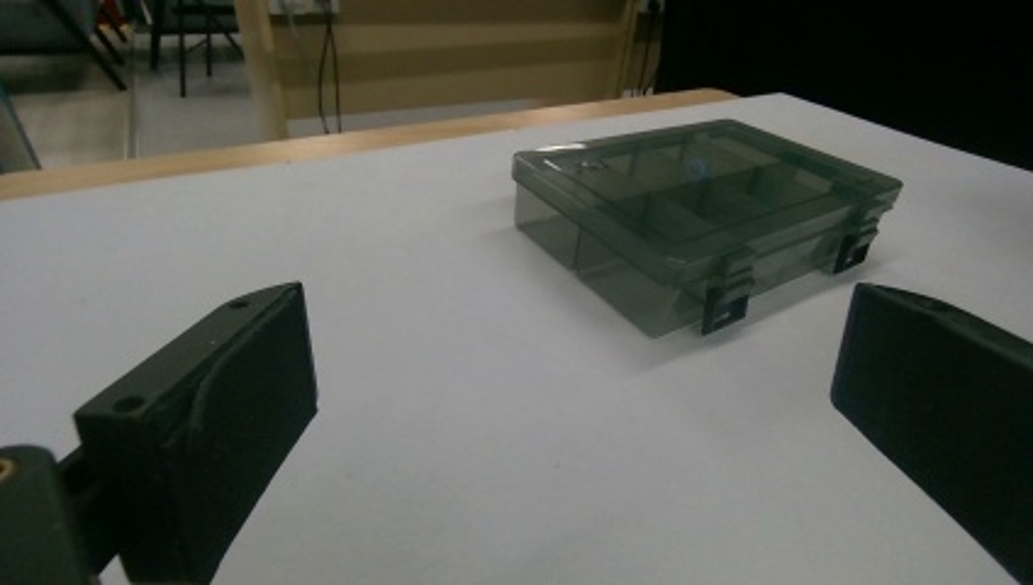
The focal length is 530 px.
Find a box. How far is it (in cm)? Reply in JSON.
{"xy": [768, 210], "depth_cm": 28.5}
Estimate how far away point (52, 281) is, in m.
0.26
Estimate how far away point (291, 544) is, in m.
0.16
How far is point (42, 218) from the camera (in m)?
0.30
